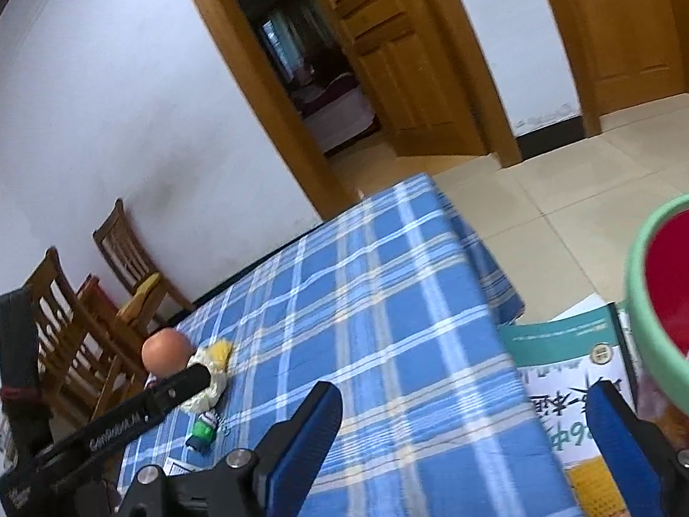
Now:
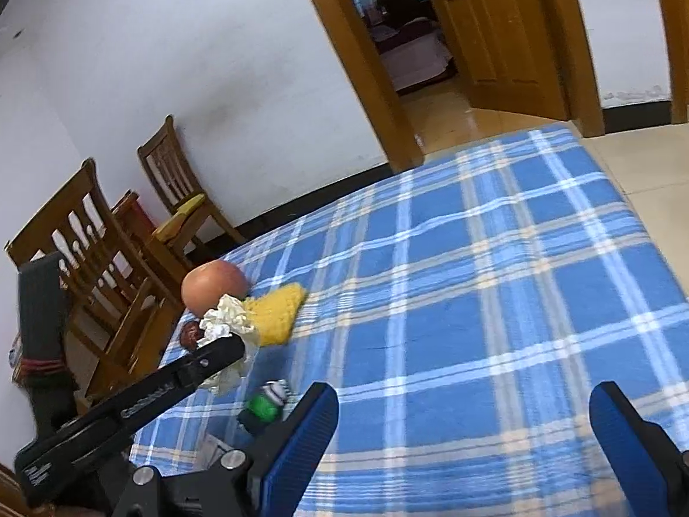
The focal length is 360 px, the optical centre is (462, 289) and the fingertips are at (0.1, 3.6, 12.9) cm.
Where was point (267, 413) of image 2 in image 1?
[207, 434]
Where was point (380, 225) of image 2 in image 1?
[281, 285]
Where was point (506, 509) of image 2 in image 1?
[341, 474]
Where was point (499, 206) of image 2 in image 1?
[358, 256]
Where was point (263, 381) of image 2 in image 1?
[201, 412]
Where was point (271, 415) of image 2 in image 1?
[210, 436]
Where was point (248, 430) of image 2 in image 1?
[198, 450]
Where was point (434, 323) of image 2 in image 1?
[307, 352]
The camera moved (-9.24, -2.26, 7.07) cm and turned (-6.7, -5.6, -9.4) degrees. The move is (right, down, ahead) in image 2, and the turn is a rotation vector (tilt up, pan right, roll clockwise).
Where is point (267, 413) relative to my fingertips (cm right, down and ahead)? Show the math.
Same point in image 1: (207, 434)
Lens distortion: too large to triangulate
Depth by eye ≈ 21.2 cm
Right of the camera ≈ -13.4 cm
Down from the camera ≈ 8.5 cm
Offset = (right, down, depth) − fingertips = (-13.4, 8.5, 21.2) − (0.1, 3.6, 12.9) = (-13.5, 4.9, 8.3) cm
Between the fingers? no
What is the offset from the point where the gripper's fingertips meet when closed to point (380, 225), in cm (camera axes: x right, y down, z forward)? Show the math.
Same point in image 1: (281, 285)
Lens distortion: too large to triangulate
Depth by eye ≈ 34.1 cm
Right of the camera ≈ -8.0 cm
Down from the camera ≈ -6.3 cm
Offset = (right, down, depth) − fingertips = (-8.0, -6.3, 34.1) − (0.1, 3.6, 12.9) = (-8.1, -9.9, 21.2) cm
Between the fingers? no
